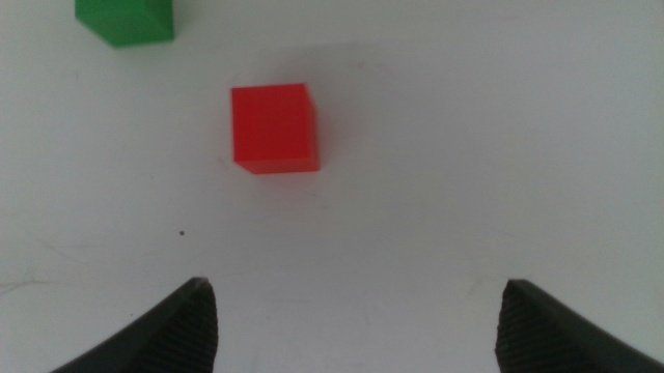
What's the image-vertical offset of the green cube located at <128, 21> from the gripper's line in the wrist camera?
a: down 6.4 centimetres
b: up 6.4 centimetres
b

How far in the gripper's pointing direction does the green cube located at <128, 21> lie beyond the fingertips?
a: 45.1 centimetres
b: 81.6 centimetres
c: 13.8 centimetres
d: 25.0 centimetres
d

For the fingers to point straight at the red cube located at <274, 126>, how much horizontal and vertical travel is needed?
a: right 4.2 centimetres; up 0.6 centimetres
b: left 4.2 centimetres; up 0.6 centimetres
b

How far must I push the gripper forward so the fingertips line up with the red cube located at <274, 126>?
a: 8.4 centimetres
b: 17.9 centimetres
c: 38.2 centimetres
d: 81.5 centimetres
b

